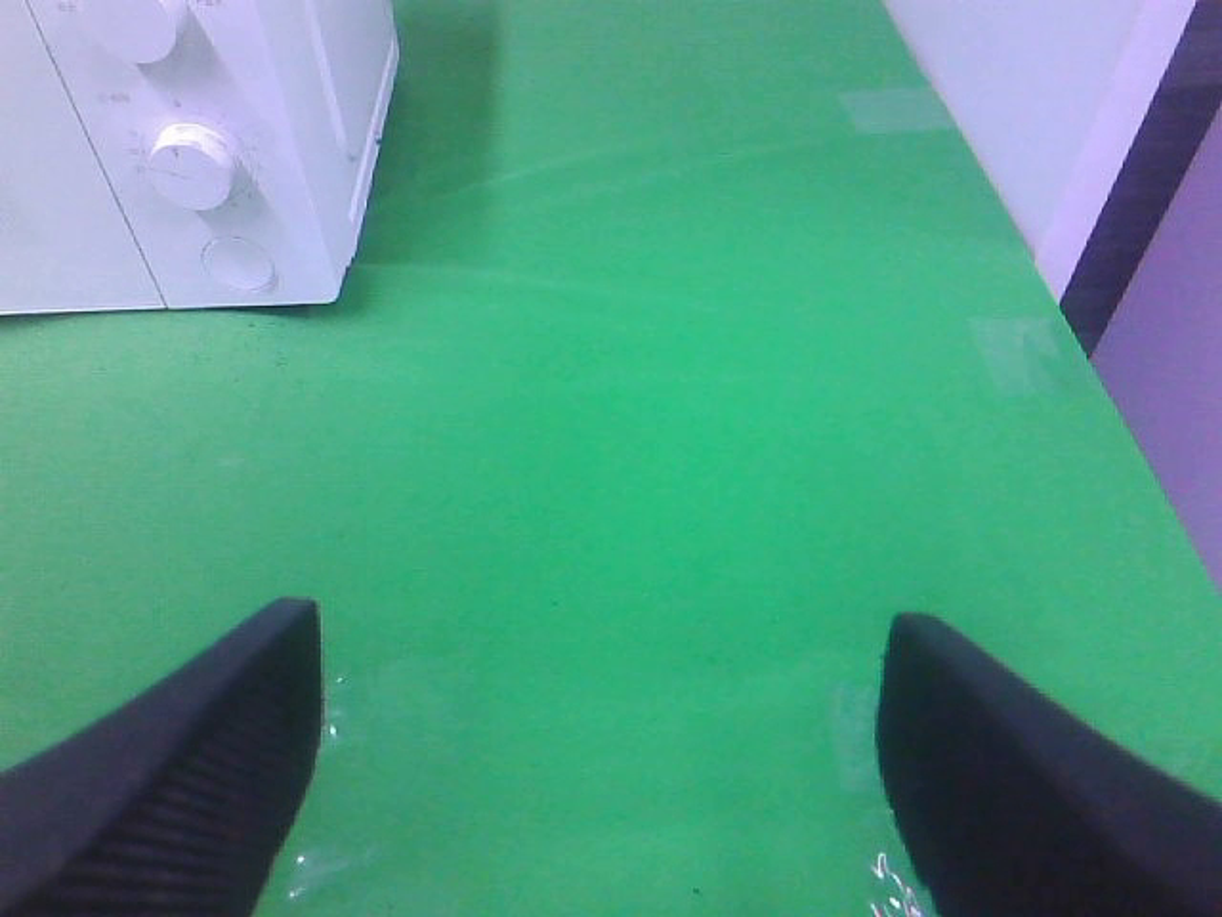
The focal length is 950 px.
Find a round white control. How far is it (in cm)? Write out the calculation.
Pixel: (193, 163)
Edge pixels: (179, 205), (206, 126)
Span in the image = sqrt((206 - 179)^2 + (205 - 126)^2) = 83 px
Physical span: about 3.9 cm
Distance = focal length * physical span / span in the image = 950 * 3.9 / 83 = 44.6 cm
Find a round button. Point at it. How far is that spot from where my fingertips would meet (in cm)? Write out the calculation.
Where the fingertips would meet: pixel (613, 672), depth: about 12.0 cm
Round button: pixel (235, 262), depth: about 49.2 cm
Forward = object depth - fingertip depth = 49.2 - 12.0 = 37.2 cm
Right of the fingertips: about -19.3 cm
Down from the fingertips: about -11.4 cm
Straight-line distance = sqrt(forward^2 + right^2 + down^2) = sqrt(37.2^2 + (-19.3)^2 + (-11.4)^2) = 43.4 cm
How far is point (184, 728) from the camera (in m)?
0.08
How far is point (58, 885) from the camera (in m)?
0.06
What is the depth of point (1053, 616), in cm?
40.5
